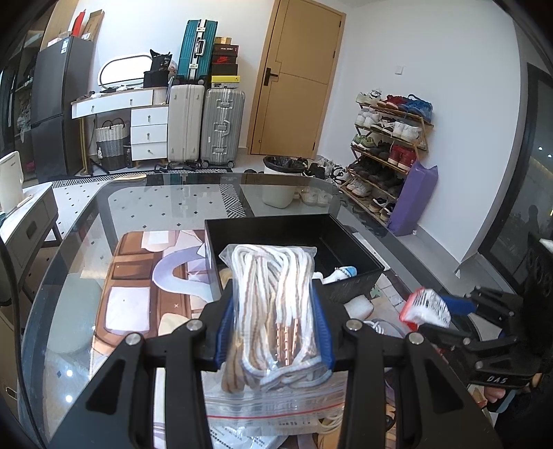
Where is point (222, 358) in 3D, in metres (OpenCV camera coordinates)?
(-0.020, 0.049, 0.069)

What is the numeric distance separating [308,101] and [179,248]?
253.6cm

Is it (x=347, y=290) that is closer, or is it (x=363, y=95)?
(x=347, y=290)

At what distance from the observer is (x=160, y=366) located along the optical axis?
61 millimetres

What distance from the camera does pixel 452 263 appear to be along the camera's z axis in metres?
1.123

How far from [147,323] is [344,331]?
202 millimetres

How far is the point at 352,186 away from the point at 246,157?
1181mm

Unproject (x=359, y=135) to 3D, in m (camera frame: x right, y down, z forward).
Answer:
(0.749, -0.846, 1.664)

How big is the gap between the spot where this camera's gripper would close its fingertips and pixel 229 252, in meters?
0.036

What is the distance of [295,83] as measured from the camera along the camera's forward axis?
201.6 cm

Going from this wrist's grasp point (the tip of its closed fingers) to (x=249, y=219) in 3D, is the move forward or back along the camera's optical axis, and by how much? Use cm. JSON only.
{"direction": "forward", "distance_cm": 11.8}

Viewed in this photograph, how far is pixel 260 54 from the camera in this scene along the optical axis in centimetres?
169.3

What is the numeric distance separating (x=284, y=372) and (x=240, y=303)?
0.137ft

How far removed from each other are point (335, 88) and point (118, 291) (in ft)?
9.103

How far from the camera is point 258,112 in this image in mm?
2113

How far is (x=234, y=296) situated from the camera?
105 millimetres

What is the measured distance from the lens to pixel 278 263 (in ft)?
0.426

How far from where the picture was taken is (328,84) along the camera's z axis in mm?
2126

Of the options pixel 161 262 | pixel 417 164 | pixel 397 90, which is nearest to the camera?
pixel 161 262

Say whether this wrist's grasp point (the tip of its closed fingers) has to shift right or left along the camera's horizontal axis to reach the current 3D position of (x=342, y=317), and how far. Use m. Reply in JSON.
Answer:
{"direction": "right", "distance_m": 0.030}

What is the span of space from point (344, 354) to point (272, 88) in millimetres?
2512

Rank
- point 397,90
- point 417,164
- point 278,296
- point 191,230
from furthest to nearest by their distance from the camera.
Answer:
point 397,90
point 417,164
point 191,230
point 278,296

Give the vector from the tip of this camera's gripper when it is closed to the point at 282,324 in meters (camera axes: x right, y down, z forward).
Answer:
(0.004, 0.013, -0.030)

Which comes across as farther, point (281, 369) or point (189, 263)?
point (189, 263)

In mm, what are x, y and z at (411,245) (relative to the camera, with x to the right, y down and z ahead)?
(993, 118, 1327)

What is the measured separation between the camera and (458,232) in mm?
1095

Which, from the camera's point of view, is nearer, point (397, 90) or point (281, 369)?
point (281, 369)
